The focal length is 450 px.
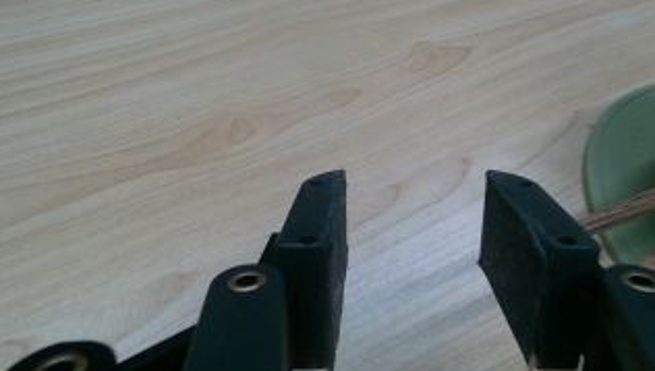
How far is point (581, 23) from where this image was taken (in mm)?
243

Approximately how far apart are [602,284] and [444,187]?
11.2 cm

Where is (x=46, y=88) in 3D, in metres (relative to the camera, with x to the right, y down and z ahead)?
(-0.127, -0.045, 0.216)

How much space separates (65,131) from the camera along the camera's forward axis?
200 mm

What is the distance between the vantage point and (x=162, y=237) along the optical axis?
168 millimetres

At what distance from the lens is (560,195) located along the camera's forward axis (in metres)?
0.17

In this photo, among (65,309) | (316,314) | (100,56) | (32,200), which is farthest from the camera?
(100,56)

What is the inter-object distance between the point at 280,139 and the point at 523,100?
0.378ft

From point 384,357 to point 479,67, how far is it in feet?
0.50

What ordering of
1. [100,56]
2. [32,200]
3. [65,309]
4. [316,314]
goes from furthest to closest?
[100,56], [32,200], [65,309], [316,314]

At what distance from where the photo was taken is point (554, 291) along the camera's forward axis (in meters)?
0.07

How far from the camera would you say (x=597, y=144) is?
7.18 inches

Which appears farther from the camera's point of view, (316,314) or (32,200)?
(32,200)

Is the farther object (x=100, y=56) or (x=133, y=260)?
(x=100, y=56)

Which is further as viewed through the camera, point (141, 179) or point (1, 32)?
point (1, 32)

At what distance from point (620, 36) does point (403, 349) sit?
21.7cm

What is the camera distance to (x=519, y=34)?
0.777 ft

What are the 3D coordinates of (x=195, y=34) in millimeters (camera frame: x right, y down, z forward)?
(-68, -79, 239)

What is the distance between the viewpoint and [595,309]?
0.226 ft

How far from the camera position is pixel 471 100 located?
20.6 cm

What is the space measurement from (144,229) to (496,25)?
8.05 inches

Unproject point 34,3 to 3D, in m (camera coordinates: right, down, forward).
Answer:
(-0.158, -0.099, 0.256)

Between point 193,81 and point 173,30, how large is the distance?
44 mm
